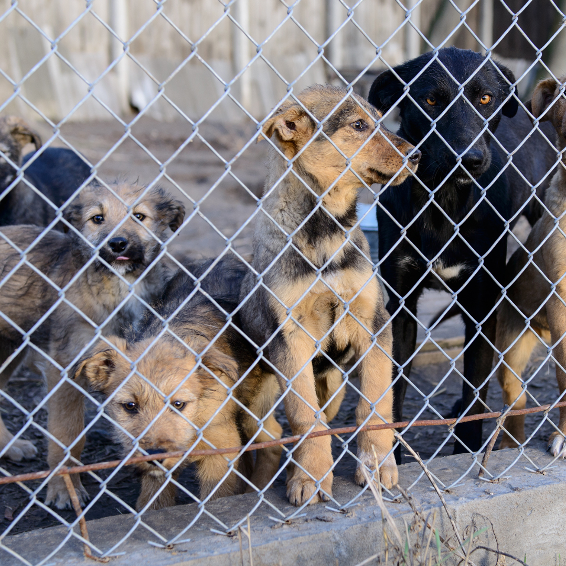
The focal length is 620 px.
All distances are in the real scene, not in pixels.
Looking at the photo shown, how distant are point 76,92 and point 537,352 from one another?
34.2ft

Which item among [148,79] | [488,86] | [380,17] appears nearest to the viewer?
[488,86]

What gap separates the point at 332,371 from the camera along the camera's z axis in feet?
11.4

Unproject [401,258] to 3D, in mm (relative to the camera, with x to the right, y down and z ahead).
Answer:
(645, -135, 3400)

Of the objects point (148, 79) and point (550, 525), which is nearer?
point (550, 525)

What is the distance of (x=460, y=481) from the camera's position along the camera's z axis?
2.64 metres

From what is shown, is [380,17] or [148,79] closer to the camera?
[148,79]

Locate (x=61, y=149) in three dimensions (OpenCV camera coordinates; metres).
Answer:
(-2.11, -1.27, 5.93)

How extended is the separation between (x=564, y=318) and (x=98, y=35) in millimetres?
12122

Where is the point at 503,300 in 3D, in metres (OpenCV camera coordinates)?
(1.36, 0.11, 3.83)

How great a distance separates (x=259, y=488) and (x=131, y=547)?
126cm

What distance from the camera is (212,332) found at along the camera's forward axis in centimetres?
317

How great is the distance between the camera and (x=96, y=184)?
4.15 meters

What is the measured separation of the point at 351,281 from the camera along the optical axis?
9.39 feet

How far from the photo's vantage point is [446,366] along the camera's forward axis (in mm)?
5097

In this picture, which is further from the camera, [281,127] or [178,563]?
[281,127]

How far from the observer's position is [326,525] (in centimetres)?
232

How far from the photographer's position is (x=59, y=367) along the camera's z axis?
6.63ft

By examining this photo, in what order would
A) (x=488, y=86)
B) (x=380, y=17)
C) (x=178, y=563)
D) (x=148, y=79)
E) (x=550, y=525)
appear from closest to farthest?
1. (x=178, y=563)
2. (x=550, y=525)
3. (x=488, y=86)
4. (x=148, y=79)
5. (x=380, y=17)

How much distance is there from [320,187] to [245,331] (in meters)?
0.89

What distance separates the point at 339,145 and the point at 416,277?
3.08 feet

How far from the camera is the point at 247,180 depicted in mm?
10000

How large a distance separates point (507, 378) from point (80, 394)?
2.41 metres
